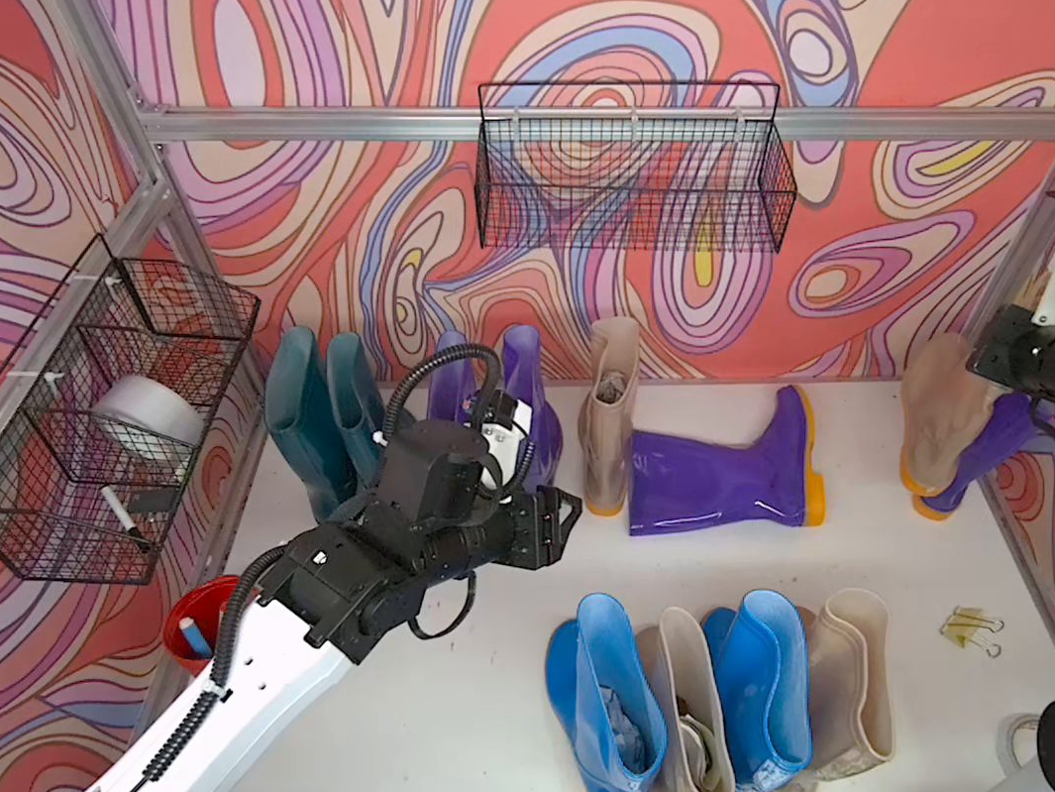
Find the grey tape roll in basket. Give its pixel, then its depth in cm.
(151, 403), 74.9 cm
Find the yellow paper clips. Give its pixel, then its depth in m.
(966, 626), 0.931 m
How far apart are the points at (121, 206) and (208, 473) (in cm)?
39.2
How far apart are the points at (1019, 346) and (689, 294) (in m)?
0.57
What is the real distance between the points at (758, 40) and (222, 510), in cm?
98.7
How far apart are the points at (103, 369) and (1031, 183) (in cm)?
119.6
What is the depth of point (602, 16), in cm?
84.2
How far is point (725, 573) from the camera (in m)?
1.00
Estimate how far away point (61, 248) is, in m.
0.78
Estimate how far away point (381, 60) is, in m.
0.88
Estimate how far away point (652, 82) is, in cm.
90.6
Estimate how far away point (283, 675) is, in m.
0.43
